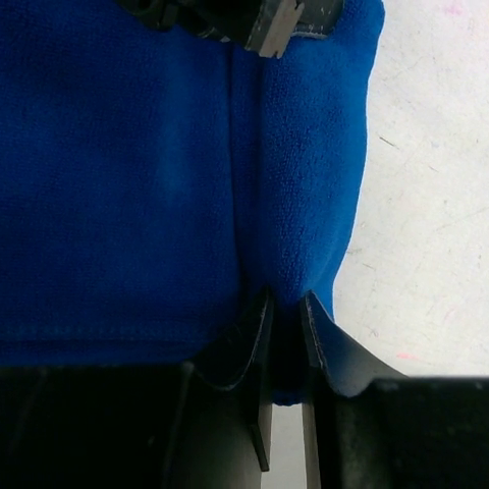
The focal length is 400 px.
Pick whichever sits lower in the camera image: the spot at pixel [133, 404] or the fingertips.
the spot at pixel [133, 404]
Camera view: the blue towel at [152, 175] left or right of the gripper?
left
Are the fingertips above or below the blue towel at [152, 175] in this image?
below
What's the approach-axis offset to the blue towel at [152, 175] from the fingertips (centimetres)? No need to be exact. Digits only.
3
